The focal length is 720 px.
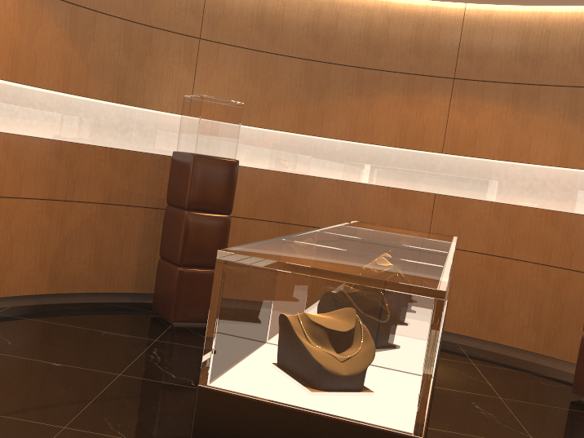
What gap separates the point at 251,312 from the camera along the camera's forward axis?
192 centimetres

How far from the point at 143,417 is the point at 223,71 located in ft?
13.1

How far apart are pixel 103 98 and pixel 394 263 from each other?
15.5 feet

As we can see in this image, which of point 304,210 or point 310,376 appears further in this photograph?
point 304,210

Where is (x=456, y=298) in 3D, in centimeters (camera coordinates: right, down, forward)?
(163, 78, 728)

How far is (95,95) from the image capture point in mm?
6288

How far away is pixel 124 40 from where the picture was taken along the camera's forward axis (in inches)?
253

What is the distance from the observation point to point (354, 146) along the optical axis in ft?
24.3

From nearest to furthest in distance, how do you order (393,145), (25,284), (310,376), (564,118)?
(310,376) < (25,284) < (564,118) < (393,145)

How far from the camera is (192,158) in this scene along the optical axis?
6.10 meters

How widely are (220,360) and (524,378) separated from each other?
4970 millimetres

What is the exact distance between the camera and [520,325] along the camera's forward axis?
23.0 feet

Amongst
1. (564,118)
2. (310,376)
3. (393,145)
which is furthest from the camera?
(393,145)

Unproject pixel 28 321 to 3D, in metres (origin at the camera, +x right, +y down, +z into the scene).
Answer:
(-2.08, 0.81, 5.60)

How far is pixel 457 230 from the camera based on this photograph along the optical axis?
727cm

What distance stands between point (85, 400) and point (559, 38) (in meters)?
5.36

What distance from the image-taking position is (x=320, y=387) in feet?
6.17

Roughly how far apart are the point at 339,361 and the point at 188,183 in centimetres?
441

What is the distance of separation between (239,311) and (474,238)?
5633mm

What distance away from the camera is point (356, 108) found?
7380 mm

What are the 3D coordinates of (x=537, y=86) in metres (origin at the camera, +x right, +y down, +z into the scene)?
(2.31, -1.25, 6.98)

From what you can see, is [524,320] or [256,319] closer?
[256,319]

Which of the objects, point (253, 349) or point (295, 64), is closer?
point (253, 349)
